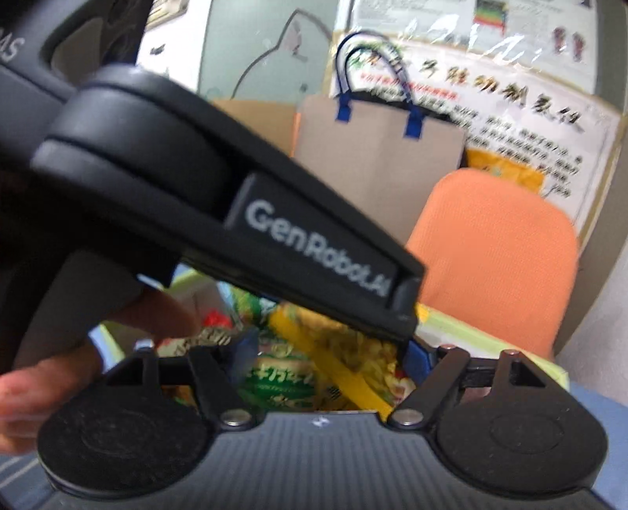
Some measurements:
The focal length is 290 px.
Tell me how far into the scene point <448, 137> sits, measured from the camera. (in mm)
585 millimeters
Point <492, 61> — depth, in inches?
23.0 inches
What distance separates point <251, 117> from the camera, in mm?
751 millimeters
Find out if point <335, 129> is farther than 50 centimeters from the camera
Yes
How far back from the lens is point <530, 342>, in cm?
46.6 centimeters
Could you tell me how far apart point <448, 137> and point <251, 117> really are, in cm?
53.7 centimeters
